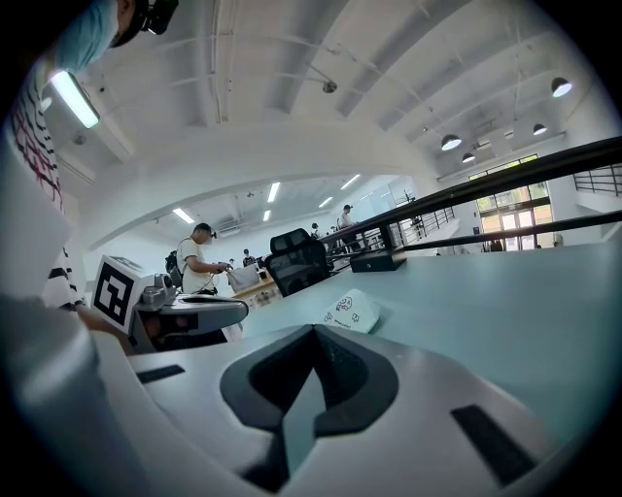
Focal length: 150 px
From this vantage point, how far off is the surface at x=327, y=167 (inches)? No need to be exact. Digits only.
101
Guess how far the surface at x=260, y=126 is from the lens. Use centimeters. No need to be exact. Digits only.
212
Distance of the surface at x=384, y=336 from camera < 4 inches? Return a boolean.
false
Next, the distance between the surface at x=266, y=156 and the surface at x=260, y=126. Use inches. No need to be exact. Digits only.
29
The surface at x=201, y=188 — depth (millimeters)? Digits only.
1690
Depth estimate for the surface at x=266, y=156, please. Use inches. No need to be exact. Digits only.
84
